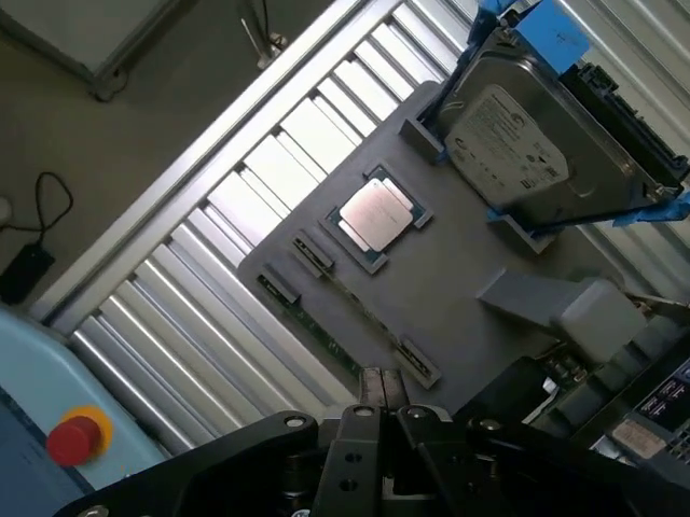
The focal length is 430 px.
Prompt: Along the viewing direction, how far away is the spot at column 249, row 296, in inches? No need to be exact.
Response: 13 in

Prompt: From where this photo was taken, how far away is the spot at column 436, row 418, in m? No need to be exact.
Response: 0.11 m

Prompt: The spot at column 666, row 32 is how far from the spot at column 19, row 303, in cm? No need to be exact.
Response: 150 cm

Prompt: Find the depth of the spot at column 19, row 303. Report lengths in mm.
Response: 1205 mm

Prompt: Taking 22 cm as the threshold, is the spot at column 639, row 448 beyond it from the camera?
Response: Yes

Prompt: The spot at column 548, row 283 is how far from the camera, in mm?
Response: 234 mm

